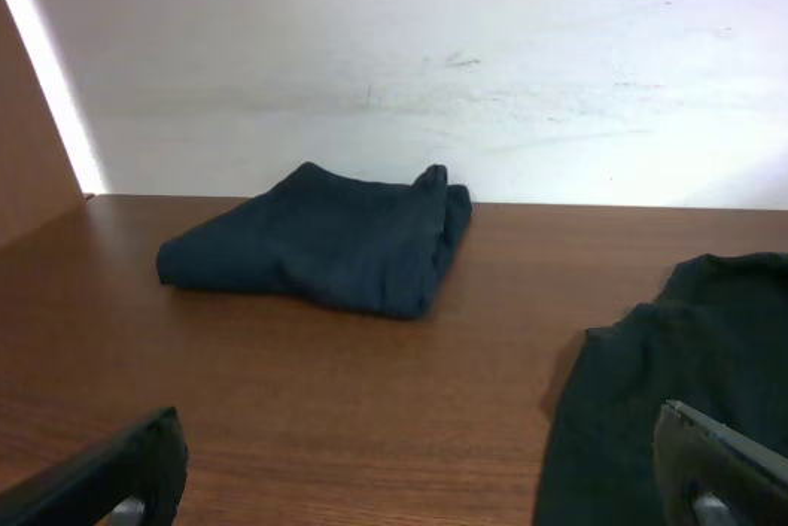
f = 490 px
Operator: What lateral correction lines the TCP up with the dark cloth at pixel (343, 242)?
Options: 7.8 centimetres left | 7.8 centimetres right
Robot: 7.8 centimetres left
Operator: Is it a move to the right to line the TCP up with the black garment at pixel (757, 344)?
Options: Yes | No
Robot: Yes
Operator: If the gripper moves 70 centimetres in the direction it points, is it still short of the dark cloth at pixel (343, 242), or not?
Options: Yes | No
Robot: No
Operator: Tell me the along-axis distance from the gripper's tips to the black garment at pixel (757, 344).
Options: 22.8 centimetres | 11.8 centimetres
Robot: 22.8 centimetres
